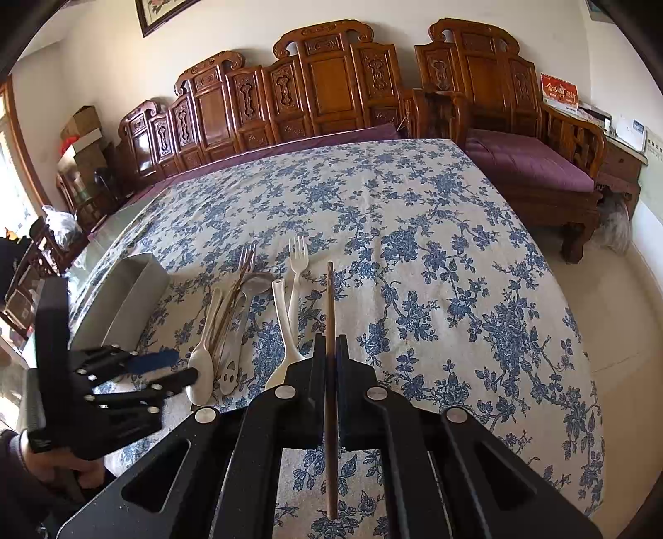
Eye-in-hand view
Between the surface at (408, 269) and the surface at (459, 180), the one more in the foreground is the surface at (408, 269).
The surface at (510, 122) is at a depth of 35 inches.
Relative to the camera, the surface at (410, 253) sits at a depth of 12 inches.
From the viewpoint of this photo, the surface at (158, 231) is 20 inches away.
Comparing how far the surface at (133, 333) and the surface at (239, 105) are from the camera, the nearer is the surface at (133, 333).
